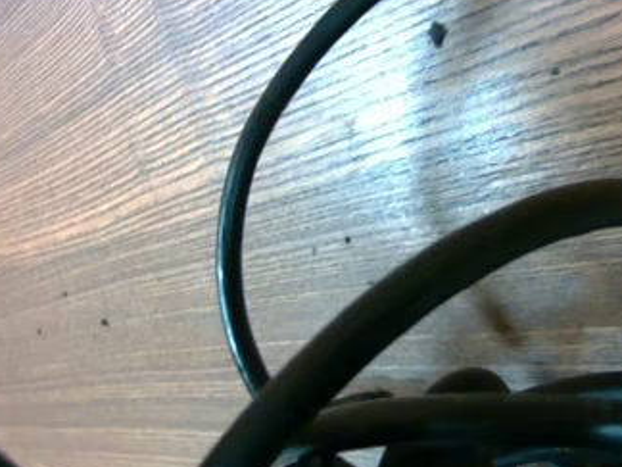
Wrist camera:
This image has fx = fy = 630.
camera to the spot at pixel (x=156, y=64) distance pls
21.8 cm from the camera.
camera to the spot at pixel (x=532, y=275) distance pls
13.5 cm from the camera.
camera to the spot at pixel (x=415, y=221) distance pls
15.5 cm from the camera.
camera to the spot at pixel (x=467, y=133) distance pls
14.0 cm from the camera.
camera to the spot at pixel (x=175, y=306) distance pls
24.4 cm from the camera.
